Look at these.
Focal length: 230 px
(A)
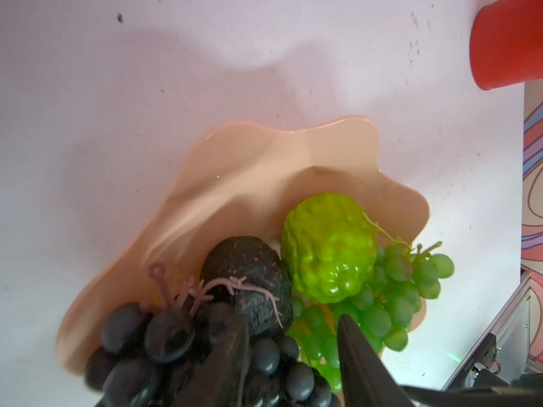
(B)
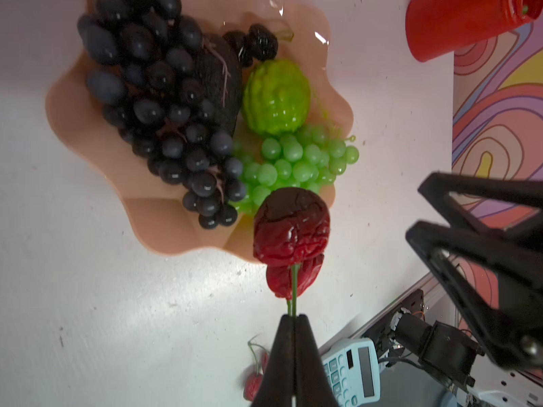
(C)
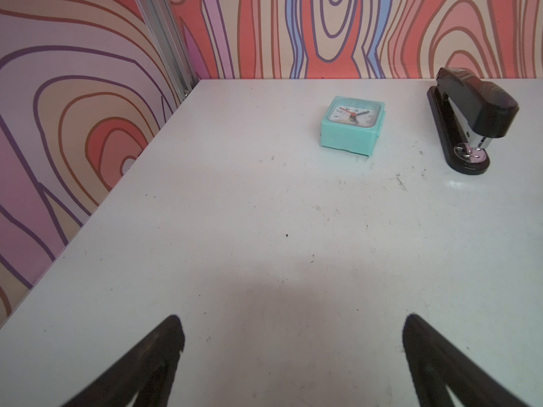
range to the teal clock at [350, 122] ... 9.2 inches.
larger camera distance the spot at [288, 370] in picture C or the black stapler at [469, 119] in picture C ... The black stapler at [469, 119] in picture C.
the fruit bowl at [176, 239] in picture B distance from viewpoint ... 7.8 inches.
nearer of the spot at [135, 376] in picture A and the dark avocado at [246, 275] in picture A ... The spot at [135, 376] in picture A.
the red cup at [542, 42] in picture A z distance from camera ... 9.0 inches.
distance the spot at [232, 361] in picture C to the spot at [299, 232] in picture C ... 3.9 inches.
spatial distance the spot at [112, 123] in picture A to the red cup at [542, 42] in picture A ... 17.0 inches.
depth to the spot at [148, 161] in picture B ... 7.3 inches.
